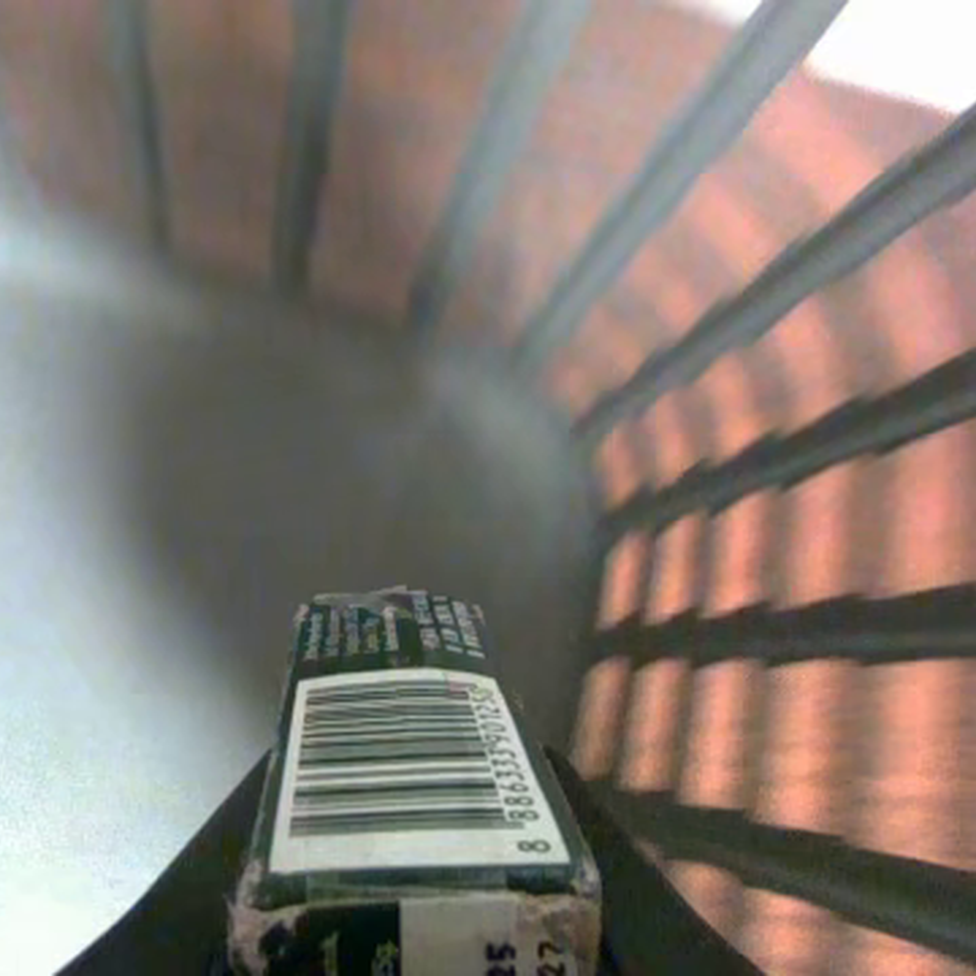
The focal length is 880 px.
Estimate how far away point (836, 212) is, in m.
0.139
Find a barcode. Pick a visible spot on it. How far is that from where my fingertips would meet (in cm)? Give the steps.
Where the fingertips would meet: at (392, 801), depth ≈ 9.5 cm
Barcode: at (410, 787), depth ≈ 7.3 cm
Ahead = object depth - fingertip depth = 7.3 - 9.5 = -2.2 cm
Right of the fingertips ≈ 0.2 cm
Down from the fingertips ≈ -0.9 cm
Distance = √(ahead² + right² + down²) = √((-2.2)² + 0.2² + (-0.9)²) = 2.4 cm
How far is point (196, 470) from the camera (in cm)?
22.3
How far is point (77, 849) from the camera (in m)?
0.198
